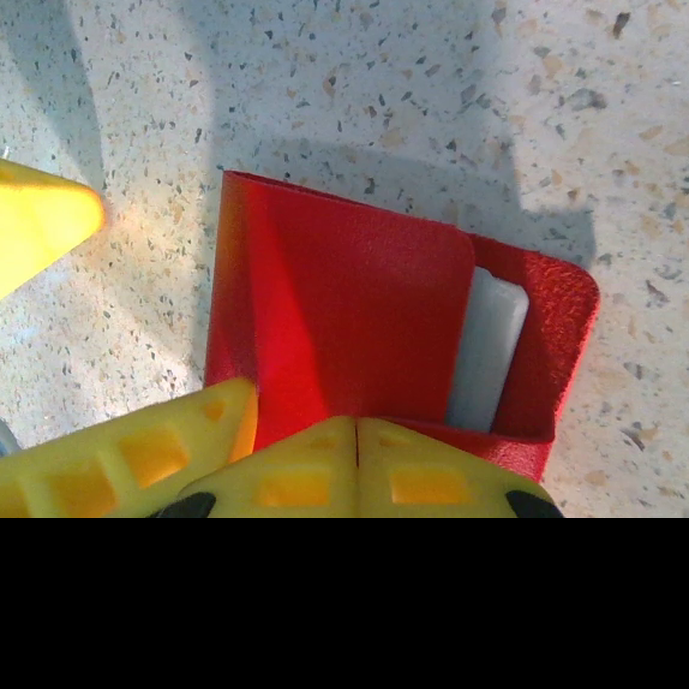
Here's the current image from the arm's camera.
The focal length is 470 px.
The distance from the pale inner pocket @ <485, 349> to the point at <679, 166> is 1.7 inches.
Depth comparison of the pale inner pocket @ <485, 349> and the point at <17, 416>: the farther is the point at <17, 416>.
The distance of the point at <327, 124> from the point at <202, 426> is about 2.7 inches.
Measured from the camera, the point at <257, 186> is 4.1 inches away.
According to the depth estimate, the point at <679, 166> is 2.8 inches from the camera.
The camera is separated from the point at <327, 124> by 4.3 inches.
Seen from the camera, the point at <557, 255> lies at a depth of 3.3 inches.
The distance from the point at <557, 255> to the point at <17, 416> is 10.4 inches.
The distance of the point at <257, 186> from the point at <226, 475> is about 2.3 inches.
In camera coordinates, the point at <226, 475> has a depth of 2.7 inches.
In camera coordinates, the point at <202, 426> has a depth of 3.4 inches.
